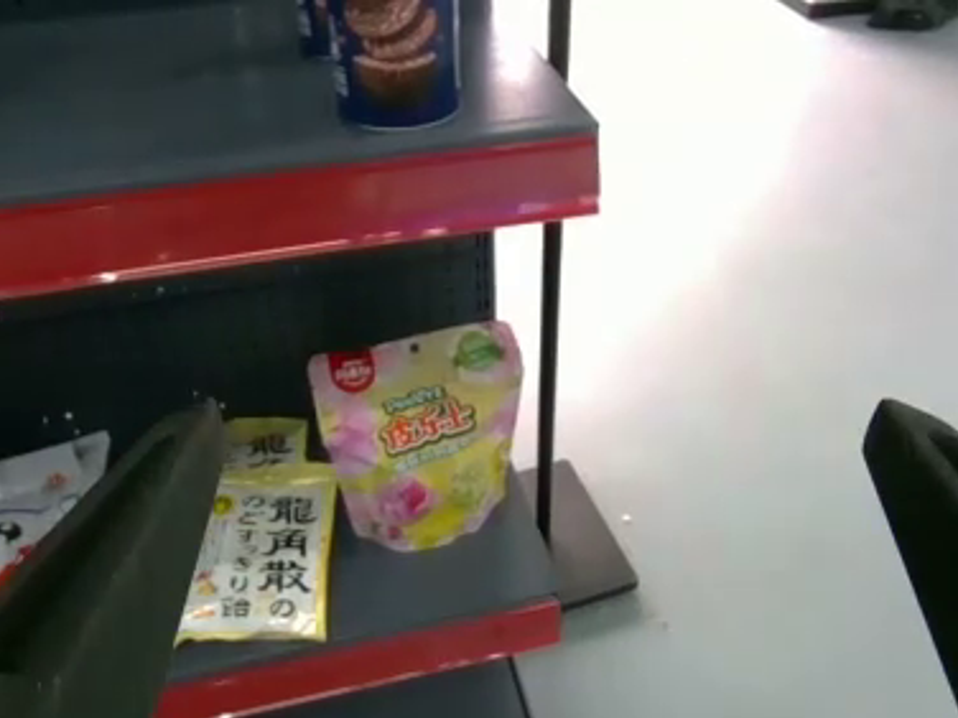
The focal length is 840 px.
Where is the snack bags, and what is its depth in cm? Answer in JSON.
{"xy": [416, 434], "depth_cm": 68.4}
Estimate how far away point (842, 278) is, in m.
1.86
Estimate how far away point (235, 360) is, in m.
0.83
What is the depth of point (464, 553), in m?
0.76
